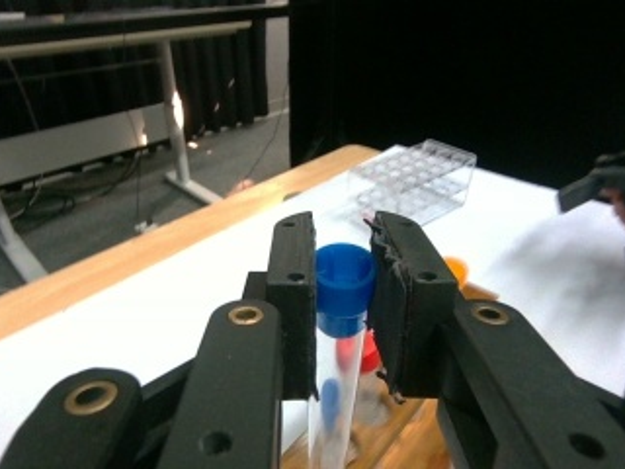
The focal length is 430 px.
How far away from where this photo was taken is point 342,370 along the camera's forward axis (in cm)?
10.7

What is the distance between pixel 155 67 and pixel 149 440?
93.21 inches

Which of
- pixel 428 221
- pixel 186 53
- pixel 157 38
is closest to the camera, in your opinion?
pixel 428 221

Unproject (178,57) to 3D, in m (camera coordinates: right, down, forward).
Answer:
(-0.706, -0.932, 2.216)

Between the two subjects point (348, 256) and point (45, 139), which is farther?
point (45, 139)

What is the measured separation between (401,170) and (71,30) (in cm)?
94.5

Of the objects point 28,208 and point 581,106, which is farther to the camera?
point 28,208

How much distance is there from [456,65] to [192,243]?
37.14 inches

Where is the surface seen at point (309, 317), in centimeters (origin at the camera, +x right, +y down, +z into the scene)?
(-0.1, 1.5, 7.6)

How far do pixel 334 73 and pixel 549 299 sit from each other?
4.280 feet

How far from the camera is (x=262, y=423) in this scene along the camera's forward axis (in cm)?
4.8

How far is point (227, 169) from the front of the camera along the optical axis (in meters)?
2.194

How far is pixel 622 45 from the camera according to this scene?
854 mm

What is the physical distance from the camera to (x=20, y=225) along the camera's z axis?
168.2 cm

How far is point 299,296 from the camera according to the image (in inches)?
2.91

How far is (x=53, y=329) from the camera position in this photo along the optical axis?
14.89 inches

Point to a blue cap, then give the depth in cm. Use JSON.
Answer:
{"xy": [344, 280], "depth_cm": 9.9}

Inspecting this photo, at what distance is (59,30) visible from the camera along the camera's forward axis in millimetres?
995
